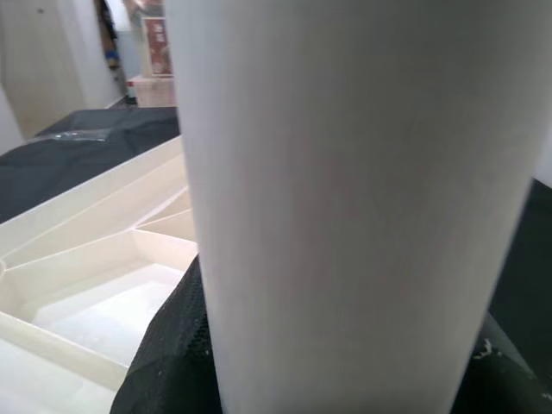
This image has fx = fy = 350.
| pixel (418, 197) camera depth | 48 millimetres |
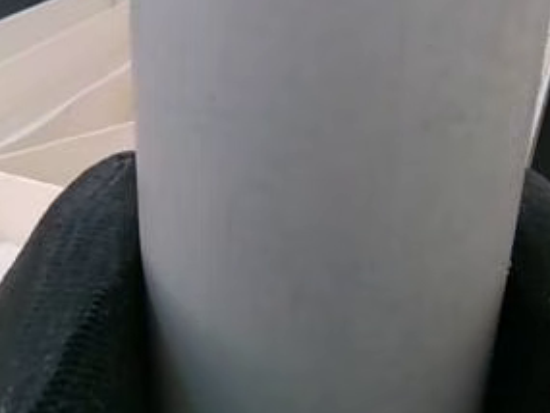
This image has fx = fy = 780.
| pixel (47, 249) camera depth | 69 millimetres |
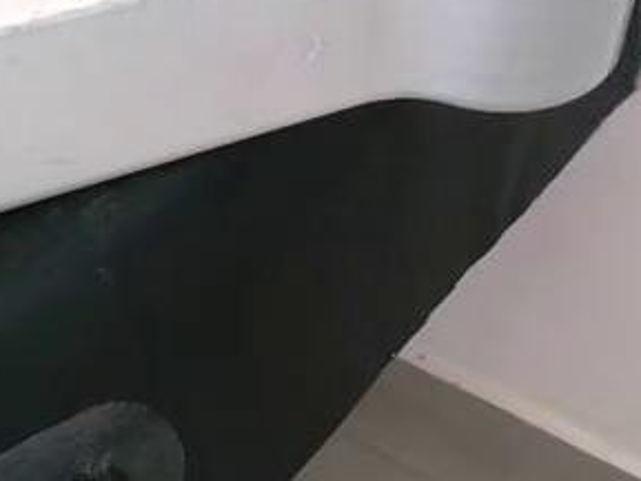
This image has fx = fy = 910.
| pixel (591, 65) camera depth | 237 millimetres |
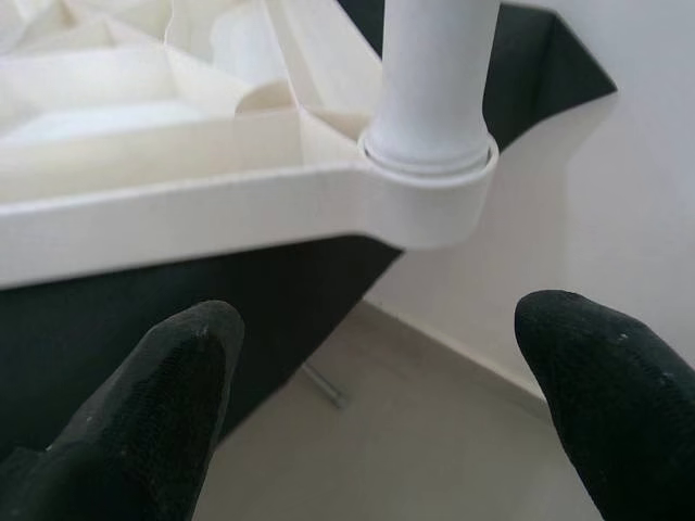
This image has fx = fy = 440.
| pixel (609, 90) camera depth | 498 millimetres |
